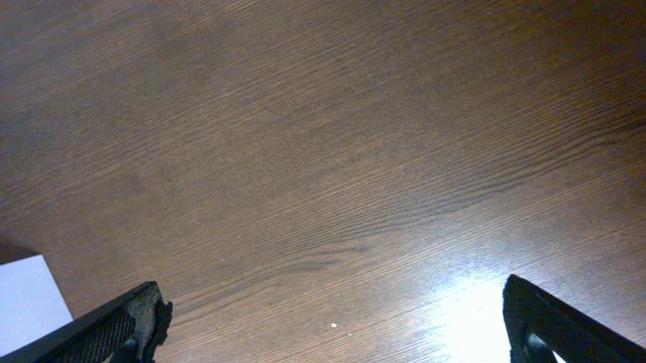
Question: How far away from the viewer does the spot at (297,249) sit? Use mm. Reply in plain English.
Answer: The spot at (297,249) appears at a camera distance of 335 millimeters.

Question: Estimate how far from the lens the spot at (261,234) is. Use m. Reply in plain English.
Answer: In camera coordinates, the spot at (261,234) has a depth of 0.336 meters.

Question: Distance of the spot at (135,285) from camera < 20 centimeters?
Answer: no

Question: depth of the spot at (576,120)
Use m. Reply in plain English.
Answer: The z-distance from the camera to the spot at (576,120) is 0.324 meters.

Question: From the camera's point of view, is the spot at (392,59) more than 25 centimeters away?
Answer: yes

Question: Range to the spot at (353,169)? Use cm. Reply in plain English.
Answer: The spot at (353,169) sits 33.2 centimeters from the camera.

